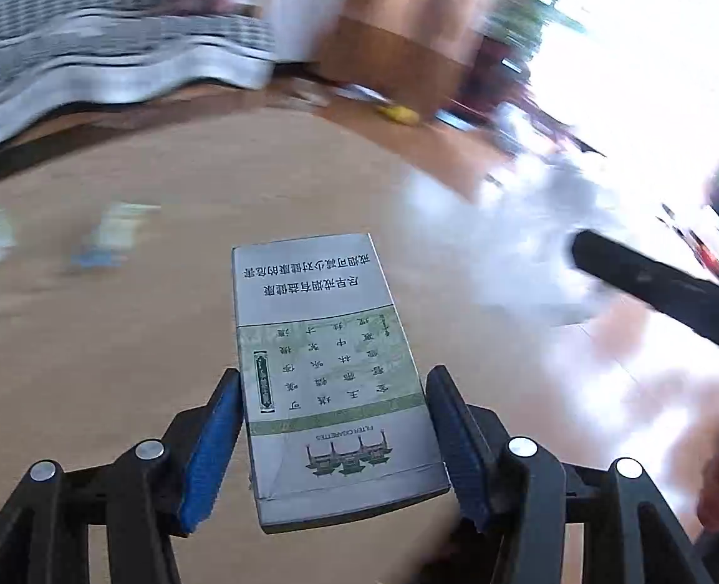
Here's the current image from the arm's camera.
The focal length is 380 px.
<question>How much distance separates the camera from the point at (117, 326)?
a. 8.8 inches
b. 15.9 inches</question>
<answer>a. 8.8 inches</answer>
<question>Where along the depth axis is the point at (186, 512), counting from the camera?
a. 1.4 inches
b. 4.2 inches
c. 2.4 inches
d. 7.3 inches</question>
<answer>c. 2.4 inches</answer>
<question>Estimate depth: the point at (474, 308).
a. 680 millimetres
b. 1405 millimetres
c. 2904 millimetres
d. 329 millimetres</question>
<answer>d. 329 millimetres</answer>
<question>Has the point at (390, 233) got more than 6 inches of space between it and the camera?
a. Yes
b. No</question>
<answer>a. Yes</answer>
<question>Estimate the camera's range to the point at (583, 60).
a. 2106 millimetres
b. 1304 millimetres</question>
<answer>a. 2106 millimetres</answer>
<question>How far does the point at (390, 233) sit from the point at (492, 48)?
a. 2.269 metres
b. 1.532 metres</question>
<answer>a. 2.269 metres</answer>
